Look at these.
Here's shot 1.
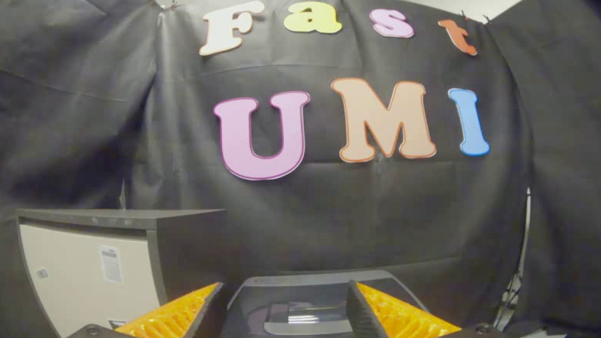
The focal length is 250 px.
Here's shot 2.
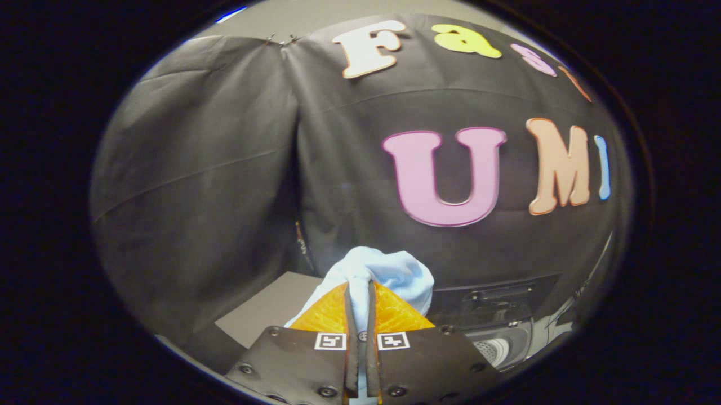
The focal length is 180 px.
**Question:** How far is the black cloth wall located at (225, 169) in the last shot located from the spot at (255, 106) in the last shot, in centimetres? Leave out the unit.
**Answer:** 24.6

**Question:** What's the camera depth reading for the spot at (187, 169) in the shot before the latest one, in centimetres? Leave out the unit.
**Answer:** 16.9

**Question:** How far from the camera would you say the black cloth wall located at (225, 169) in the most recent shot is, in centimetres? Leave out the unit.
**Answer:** 37.1

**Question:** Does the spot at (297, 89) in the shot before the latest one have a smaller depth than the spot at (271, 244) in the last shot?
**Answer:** yes

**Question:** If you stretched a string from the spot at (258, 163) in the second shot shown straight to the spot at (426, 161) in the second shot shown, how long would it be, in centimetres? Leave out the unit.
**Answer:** 47.7

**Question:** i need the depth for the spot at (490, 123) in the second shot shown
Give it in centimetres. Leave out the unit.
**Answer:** 34.1

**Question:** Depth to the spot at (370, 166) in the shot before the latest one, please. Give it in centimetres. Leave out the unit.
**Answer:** 16.6

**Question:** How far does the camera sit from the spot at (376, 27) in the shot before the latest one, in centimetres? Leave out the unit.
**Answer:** 20.0

